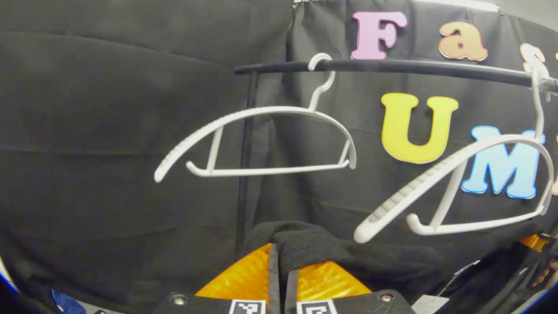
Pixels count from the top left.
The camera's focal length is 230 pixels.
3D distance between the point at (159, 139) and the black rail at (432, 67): 77.3 cm
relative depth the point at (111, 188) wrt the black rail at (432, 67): 40.4 cm
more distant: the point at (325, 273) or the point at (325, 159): the point at (325, 159)
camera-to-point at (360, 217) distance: 84.9 cm
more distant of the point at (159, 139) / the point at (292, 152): the point at (292, 152)
